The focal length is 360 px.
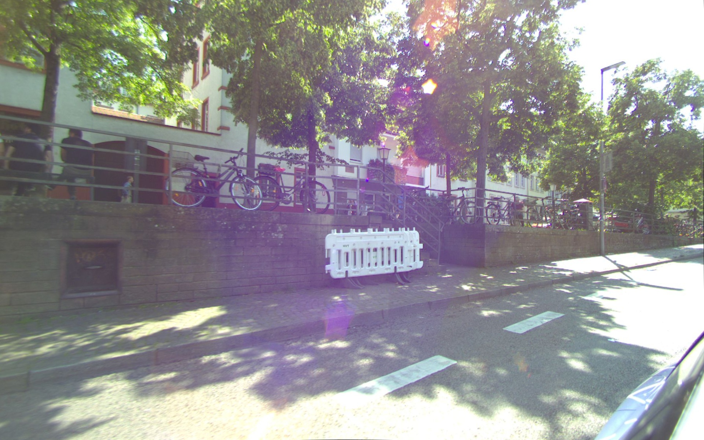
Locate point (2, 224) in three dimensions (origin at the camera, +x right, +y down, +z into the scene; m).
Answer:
(-4.35, 0.11, 4.59)

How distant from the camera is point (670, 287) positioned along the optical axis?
25.5 ft

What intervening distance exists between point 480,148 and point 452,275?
539 centimetres

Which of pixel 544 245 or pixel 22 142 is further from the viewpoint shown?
pixel 544 245

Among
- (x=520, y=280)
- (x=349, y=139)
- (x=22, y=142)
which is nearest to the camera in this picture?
(x=22, y=142)

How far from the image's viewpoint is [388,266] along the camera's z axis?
745 cm

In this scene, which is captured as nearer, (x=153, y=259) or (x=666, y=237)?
(x=153, y=259)

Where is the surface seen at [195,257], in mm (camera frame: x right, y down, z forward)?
(-2453, 648, 5886)

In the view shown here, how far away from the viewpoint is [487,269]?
947 centimetres

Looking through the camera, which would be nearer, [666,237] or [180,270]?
[180,270]

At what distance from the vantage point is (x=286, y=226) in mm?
6793

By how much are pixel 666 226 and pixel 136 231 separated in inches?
1002

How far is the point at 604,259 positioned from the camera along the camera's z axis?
461 inches

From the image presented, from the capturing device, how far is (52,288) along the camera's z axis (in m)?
4.87

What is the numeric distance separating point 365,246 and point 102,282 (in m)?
4.40

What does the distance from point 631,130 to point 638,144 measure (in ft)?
12.7

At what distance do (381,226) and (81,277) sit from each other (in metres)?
5.40

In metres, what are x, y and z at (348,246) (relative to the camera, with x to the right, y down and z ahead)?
(0.02, 0.58, 7.03)

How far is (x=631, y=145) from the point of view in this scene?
19541 mm

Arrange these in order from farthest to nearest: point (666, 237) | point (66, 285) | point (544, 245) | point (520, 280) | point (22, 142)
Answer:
point (666, 237) → point (544, 245) → point (520, 280) → point (22, 142) → point (66, 285)

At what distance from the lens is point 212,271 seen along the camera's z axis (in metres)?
6.02

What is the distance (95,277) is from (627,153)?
24.5 m

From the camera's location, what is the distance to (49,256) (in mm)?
4837
